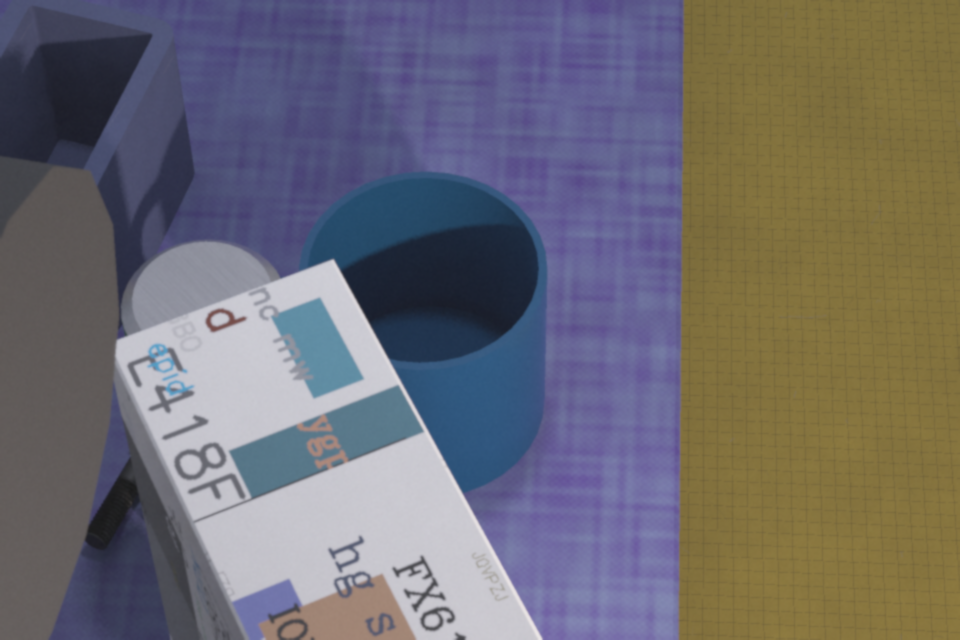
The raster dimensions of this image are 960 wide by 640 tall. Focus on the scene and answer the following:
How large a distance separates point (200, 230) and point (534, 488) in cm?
17.7

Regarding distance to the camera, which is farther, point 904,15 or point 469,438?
point 904,15

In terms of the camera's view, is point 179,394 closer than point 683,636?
Yes

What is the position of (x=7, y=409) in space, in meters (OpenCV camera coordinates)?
(-0.081, 0.015, 0.436)

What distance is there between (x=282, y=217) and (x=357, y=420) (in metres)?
0.412

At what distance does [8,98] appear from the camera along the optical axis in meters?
0.965

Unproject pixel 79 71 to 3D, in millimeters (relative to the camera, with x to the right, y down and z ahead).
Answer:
(-155, -96, 987)

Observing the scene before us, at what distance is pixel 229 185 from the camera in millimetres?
1016

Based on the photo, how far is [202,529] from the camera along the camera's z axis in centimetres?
58.5

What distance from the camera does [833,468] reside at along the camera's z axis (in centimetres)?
186.9

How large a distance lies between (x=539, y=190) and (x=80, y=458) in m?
0.542

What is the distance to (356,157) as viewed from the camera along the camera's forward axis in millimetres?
1024

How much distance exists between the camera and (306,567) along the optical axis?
1.899 ft

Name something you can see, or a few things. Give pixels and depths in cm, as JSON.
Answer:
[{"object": "mug", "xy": [448, 302], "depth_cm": 97.2}]

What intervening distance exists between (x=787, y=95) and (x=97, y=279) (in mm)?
1646

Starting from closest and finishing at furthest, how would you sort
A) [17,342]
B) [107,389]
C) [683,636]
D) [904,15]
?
[17,342]
[107,389]
[683,636]
[904,15]

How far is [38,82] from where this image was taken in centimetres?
99.0

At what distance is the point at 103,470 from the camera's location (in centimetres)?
93.7
